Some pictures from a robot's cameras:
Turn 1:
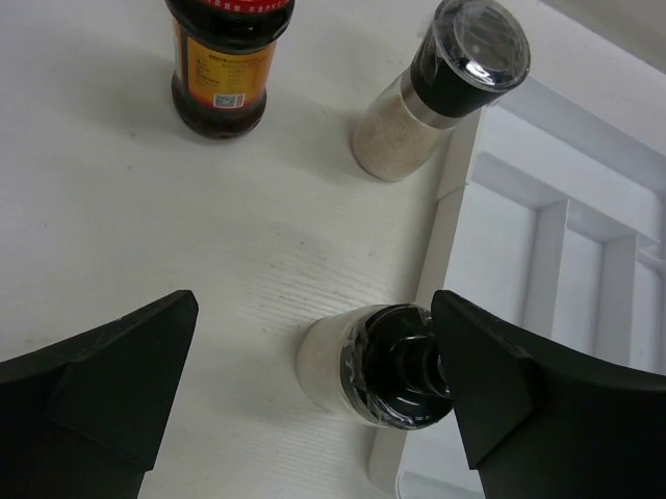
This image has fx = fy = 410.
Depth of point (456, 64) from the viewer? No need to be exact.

approximately 212 millimeters

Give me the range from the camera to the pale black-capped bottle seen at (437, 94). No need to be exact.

approximately 235 millimeters

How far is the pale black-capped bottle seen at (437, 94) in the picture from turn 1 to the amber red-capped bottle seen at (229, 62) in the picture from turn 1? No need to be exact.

approximately 119 millimeters

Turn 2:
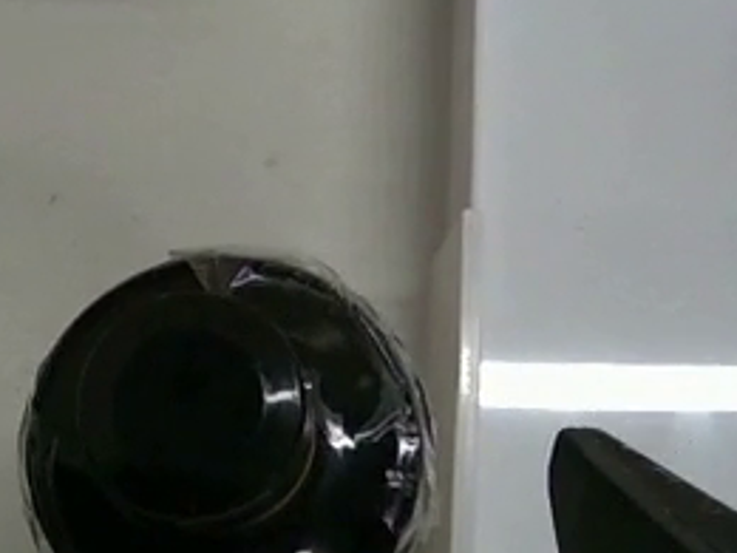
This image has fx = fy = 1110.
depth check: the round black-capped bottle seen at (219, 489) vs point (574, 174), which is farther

point (574, 174)

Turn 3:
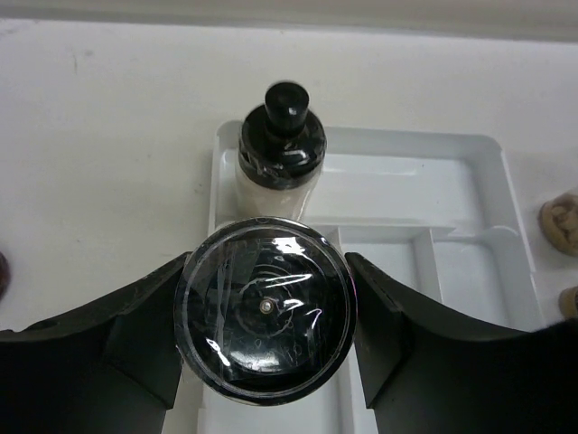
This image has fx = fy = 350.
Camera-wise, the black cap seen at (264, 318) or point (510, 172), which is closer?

the black cap seen at (264, 318)

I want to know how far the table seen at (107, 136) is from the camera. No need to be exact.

approximately 338 millimeters

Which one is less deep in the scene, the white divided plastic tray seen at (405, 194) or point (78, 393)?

point (78, 393)

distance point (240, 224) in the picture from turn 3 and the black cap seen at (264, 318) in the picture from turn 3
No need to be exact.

approximately 34 millimeters

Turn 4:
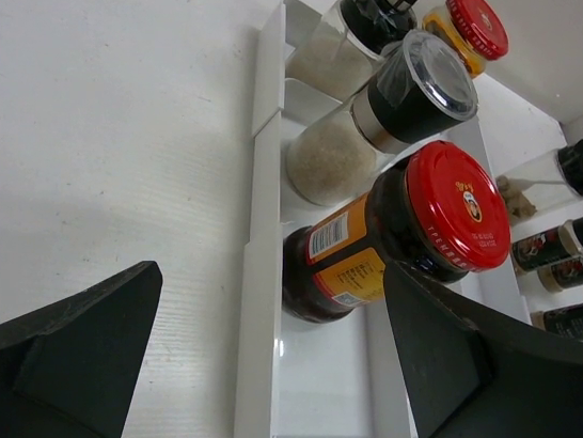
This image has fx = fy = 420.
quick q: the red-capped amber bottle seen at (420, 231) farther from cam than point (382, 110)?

no

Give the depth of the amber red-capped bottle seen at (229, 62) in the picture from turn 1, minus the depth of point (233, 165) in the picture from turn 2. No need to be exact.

-57 millimeters

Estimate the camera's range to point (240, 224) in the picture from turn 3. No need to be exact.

approximately 126 millimeters

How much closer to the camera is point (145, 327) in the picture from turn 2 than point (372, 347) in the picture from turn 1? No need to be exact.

49 millimeters

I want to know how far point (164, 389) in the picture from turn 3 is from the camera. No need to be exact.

approximately 108 millimeters

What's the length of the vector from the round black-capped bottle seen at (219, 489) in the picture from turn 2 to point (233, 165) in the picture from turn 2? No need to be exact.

approximately 160 millimeters

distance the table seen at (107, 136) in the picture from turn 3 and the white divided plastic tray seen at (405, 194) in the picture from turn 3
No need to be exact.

approximately 296 millimeters

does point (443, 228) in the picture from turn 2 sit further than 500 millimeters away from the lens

no

